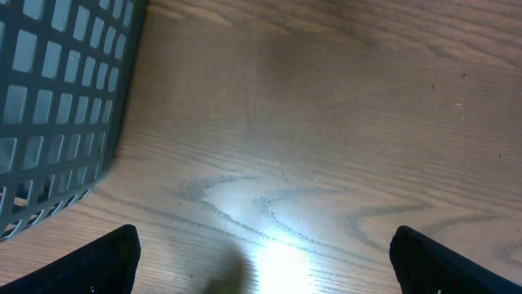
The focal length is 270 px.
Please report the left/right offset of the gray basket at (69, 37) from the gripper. Left by 15.4cm
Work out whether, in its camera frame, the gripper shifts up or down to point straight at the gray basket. Up
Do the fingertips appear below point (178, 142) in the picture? Yes
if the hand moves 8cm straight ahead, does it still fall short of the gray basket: Yes
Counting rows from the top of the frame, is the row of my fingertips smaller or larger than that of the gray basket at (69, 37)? Larger
